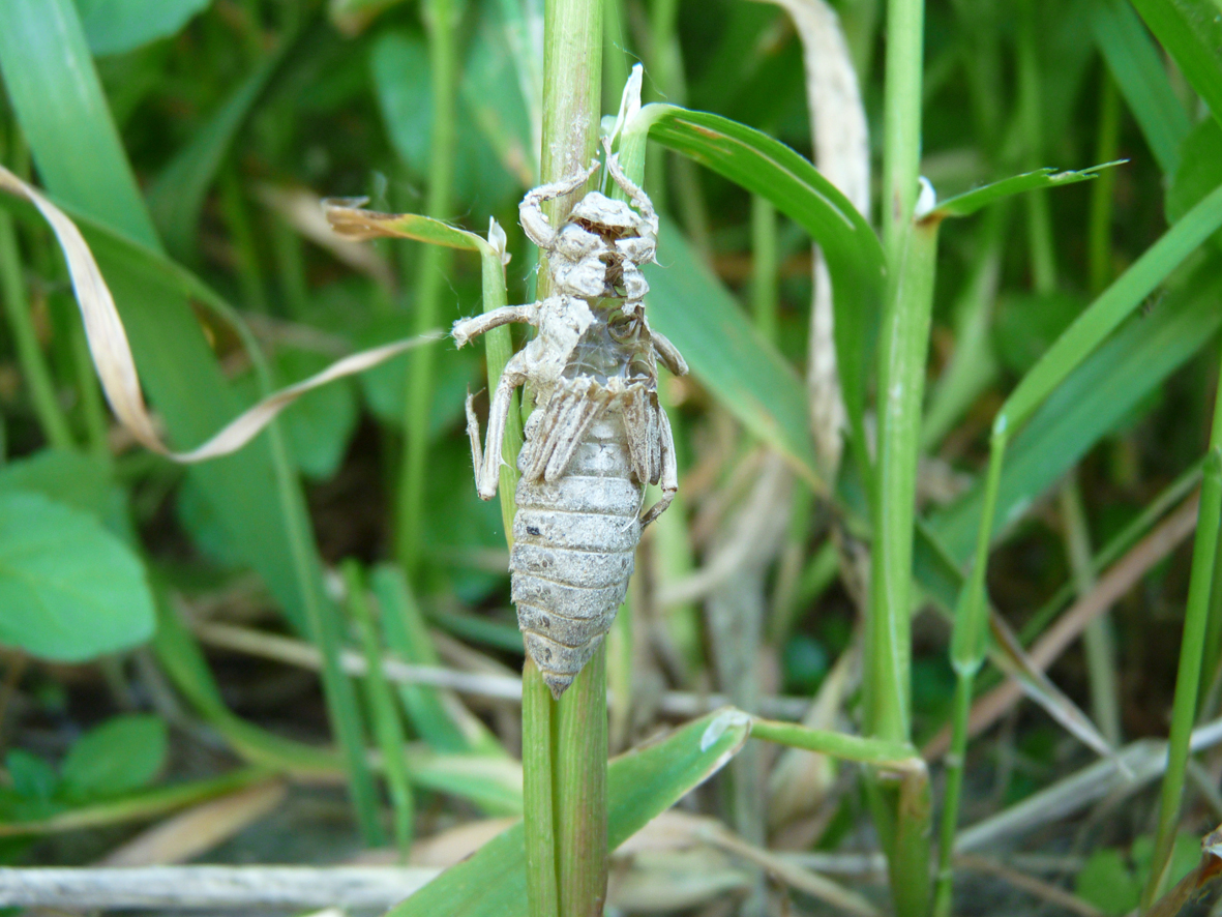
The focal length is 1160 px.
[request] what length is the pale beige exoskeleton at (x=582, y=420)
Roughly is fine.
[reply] 31 millimeters
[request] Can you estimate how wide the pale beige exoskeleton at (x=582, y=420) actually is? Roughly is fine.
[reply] 12 millimeters
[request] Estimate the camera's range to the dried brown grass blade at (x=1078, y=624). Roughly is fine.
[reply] 99 millimeters
